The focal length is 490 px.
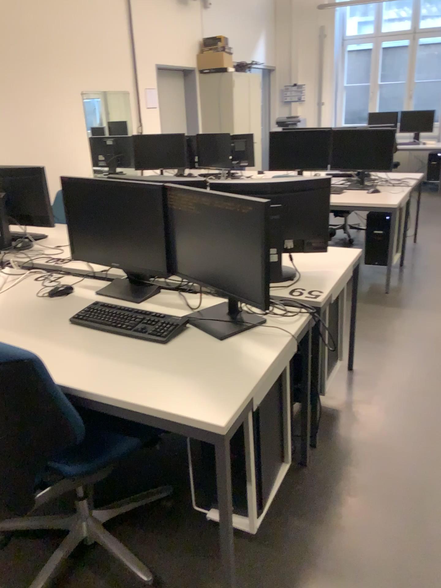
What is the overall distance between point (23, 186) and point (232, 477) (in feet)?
6.91

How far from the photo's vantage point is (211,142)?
4.90 meters

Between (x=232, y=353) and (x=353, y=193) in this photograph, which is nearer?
(x=232, y=353)

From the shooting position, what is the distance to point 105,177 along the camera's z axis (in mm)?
2004

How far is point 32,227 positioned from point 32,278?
2.28 ft

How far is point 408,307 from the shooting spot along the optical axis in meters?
3.70

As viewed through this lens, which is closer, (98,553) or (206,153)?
(98,553)

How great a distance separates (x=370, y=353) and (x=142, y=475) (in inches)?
63.5

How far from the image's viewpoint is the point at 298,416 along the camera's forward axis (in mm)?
2305

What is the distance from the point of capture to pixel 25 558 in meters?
1.74

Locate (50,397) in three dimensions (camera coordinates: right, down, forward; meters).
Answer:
(-0.46, 0.30, 1.33)

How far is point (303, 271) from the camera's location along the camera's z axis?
230 centimetres

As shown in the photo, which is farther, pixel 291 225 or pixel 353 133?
pixel 353 133

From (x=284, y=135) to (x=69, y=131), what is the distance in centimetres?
203

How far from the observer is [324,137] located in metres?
4.41

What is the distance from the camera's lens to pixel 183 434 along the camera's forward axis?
1.31m

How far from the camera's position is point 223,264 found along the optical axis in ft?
5.56

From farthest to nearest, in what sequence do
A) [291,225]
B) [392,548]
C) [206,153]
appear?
[206,153] → [291,225] → [392,548]

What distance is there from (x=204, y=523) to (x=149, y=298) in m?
0.92

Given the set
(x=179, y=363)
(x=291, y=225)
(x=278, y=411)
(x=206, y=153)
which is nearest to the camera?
(x=179, y=363)

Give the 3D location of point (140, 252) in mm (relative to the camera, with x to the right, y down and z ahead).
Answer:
(-327, -144, 2002)

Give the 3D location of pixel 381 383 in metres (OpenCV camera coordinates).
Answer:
(0.90, 0.53, 2.71)

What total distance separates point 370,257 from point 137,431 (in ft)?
10.2
